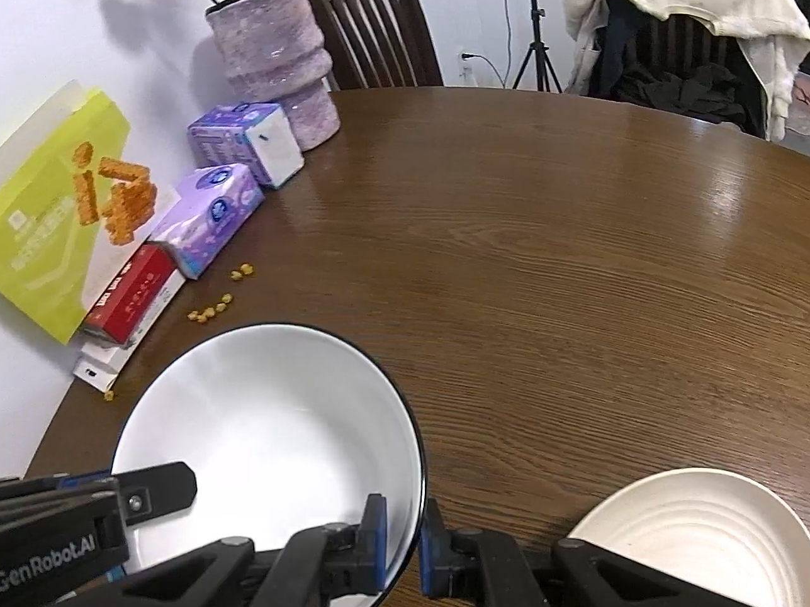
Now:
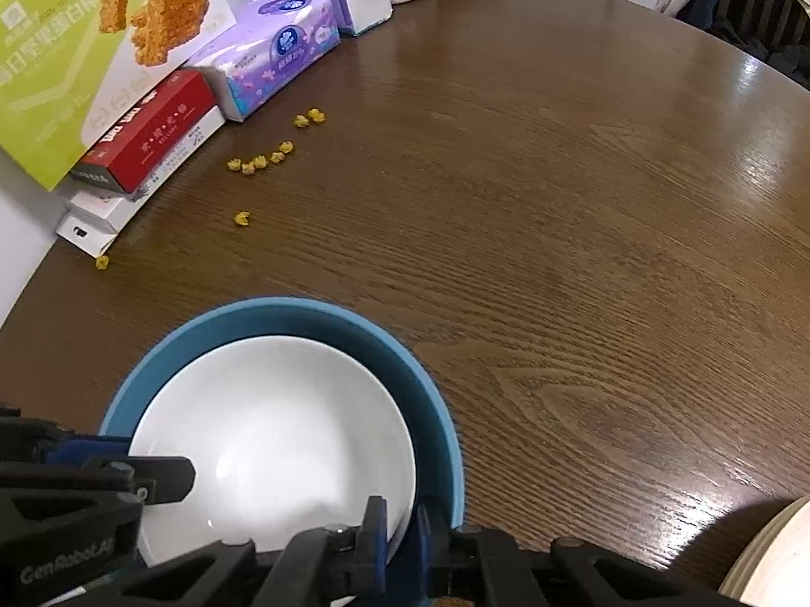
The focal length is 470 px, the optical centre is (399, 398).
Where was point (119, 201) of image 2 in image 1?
[116, 350]
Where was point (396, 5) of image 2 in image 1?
[307, 152]
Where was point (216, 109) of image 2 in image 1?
[177, 272]
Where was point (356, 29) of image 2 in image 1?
[276, 184]
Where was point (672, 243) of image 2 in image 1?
[511, 313]
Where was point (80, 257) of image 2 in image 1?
[93, 391]
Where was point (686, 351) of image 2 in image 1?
[519, 398]
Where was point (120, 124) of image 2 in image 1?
[108, 291]
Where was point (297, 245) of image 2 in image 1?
hidden
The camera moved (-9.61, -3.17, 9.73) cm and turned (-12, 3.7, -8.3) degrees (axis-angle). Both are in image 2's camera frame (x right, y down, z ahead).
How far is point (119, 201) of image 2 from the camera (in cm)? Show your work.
Match in image 1: (116, 350)
Lens distortion: too large to triangulate
Depth by eye ≈ 28.2 cm
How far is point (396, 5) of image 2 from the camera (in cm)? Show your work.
Match in image 1: (307, 152)
Lens distortion: too large to triangulate
Depth by eye ≈ 38.2 cm
